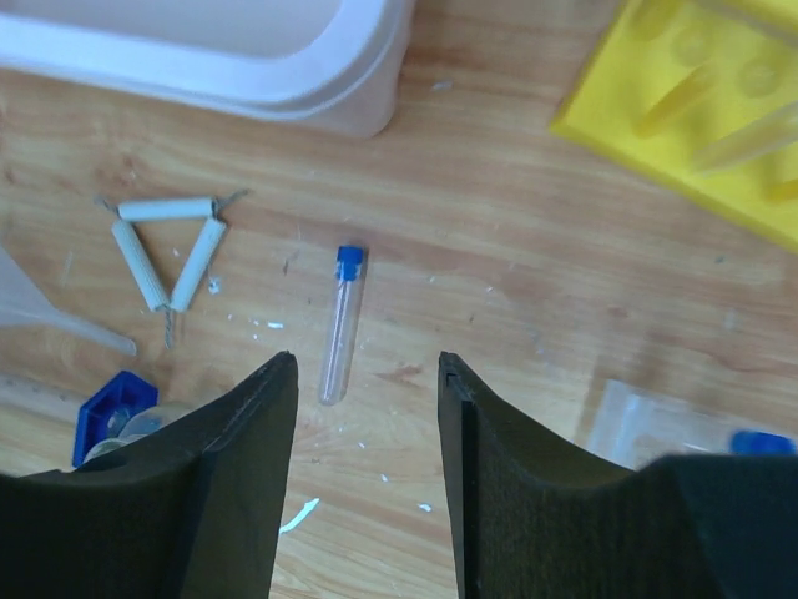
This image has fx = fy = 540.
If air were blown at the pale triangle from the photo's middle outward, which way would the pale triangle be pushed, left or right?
Left.
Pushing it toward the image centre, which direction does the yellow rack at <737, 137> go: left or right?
Left.
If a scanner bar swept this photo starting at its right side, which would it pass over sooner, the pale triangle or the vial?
The vial.
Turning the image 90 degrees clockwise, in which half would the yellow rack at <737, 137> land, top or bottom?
Bottom.
